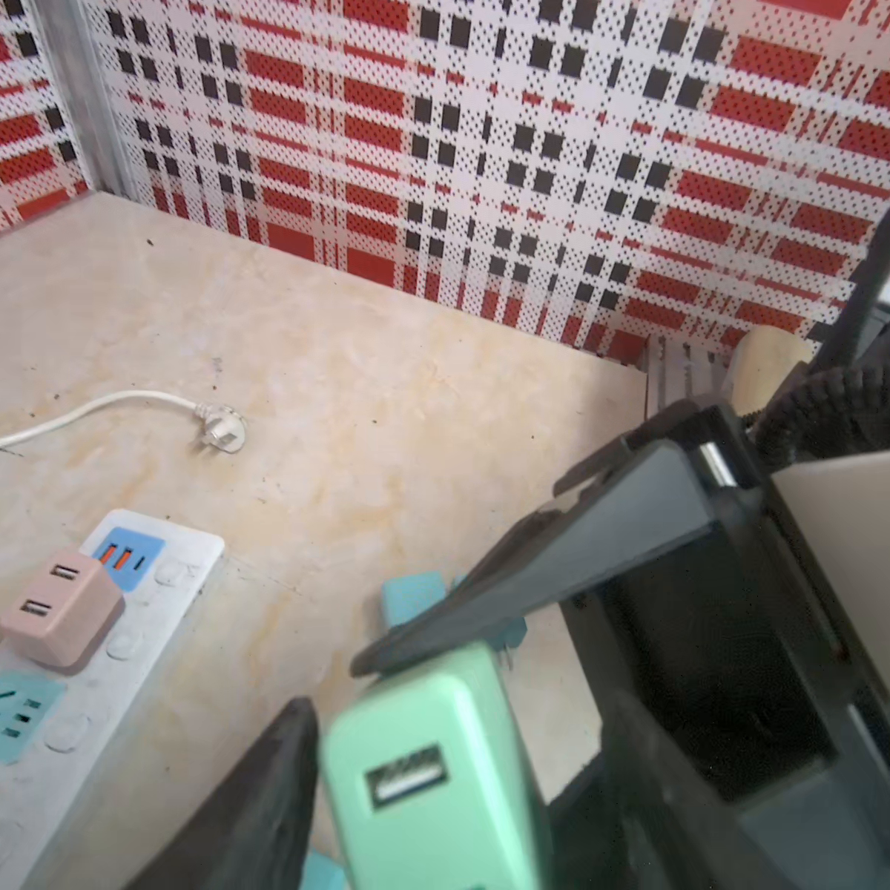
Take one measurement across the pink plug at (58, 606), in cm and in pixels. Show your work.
True span ≈ 4.3 cm
Opposite edges: (31, 582), (98, 642)
Span in the image = √((98 - 31)² + (642 - 582)²) = 90 px
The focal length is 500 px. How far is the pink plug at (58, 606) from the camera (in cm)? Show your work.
Depth = focal length · true span / span in the image = 500 · 4.3 / 90 = 23.9 cm
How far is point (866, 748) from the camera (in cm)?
9.7
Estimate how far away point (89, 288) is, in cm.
50.3
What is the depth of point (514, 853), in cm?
6.9
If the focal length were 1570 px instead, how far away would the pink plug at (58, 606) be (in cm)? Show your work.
Depth = focal length · true span / span in the image = 1570 · 4.3 / 90 = 75.0 cm
